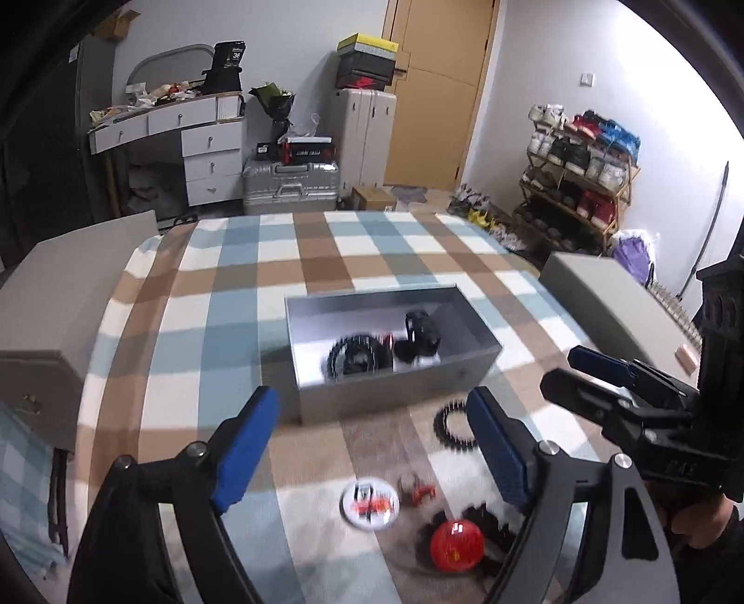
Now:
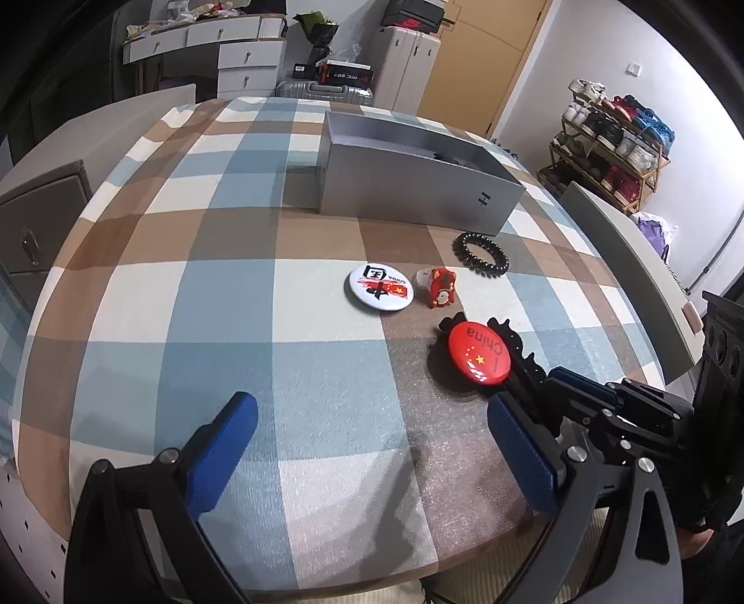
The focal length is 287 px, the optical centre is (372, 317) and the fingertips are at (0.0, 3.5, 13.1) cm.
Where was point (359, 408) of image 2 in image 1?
out of view
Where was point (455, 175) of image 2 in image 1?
[429, 371]
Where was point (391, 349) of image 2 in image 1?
[388, 560]
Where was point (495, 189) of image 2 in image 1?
[471, 365]
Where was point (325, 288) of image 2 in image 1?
[325, 514]
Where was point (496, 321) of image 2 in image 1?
[473, 508]
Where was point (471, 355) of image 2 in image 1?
[452, 553]
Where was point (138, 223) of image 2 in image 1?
[139, 443]
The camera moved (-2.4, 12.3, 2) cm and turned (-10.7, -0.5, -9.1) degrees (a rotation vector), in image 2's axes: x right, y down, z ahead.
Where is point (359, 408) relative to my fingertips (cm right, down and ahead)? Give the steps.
Same point in image 1: out of view, so can't triangulate
Estimated depth ~ 13.9 cm
Right of the camera ~ -0.7 cm
Down from the camera ~ 4.6 cm
Offset = (right, down, depth) - fingertips = (-0.7, 4.6, 13.9) - (0.0, 3.5, 13.1) = (-0.7, 1.1, 0.8) cm
Between the fingers? maybe
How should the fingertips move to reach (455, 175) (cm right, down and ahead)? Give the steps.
Same point in image 1: (429, 371)
Lens distortion: too large to triangulate
Estimated depth ~ 20.5 cm
Right of the camera ~ 6.8 cm
Down from the camera ~ -11.5 cm
Offset = (right, down, depth) - fingertips = (6.8, -11.5, 20.5) - (0.0, 3.5, 13.1) = (6.8, -15.0, 7.4) cm
Between the fingers? no
